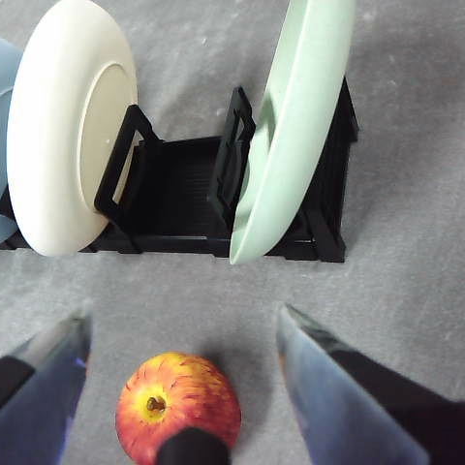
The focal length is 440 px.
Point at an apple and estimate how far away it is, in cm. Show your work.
Position in the image: (176, 408)
Endpoints: (115, 417), (234, 392)
Size in the image = √((234 - 115)² + (417 - 392)²) = 122 px
Physical size ≈ 7.4 cm
Distance = focal length × physical size / size in the image = 440 × 7.4 / 122 = 26.7 cm
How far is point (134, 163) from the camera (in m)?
0.420
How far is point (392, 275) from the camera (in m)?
0.288
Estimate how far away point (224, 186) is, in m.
0.329
